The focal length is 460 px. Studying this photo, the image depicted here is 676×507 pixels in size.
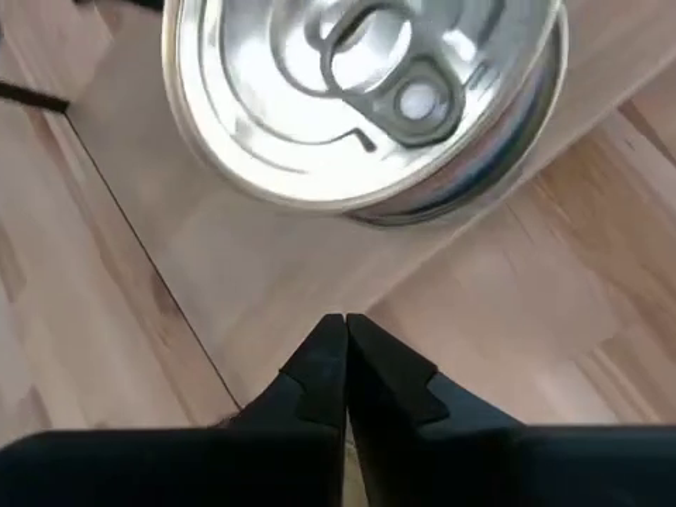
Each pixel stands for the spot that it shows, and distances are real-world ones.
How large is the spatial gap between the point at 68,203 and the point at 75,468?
34.0cm

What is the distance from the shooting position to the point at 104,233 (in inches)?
12.00

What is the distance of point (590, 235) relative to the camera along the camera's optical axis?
18.8 cm

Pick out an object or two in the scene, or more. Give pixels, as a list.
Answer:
- silver lid (364,97)

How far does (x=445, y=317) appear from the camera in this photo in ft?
0.69

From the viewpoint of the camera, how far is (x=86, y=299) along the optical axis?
0.31 meters

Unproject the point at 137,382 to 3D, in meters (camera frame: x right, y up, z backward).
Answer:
(-0.132, -0.084, -0.292)

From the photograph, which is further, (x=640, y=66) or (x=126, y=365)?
(x=126, y=365)

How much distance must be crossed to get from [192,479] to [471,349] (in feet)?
0.61

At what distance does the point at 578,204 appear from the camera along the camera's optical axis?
7.48 inches

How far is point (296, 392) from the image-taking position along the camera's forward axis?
0.07 m

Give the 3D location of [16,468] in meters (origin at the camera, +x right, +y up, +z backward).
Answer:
(-0.026, -0.017, -0.035)

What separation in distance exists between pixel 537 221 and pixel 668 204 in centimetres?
4.4

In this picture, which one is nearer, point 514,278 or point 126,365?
point 514,278

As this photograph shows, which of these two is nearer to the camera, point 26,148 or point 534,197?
point 534,197

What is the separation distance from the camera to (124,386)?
0.976 ft

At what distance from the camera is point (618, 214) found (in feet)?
0.60

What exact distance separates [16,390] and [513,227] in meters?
0.38
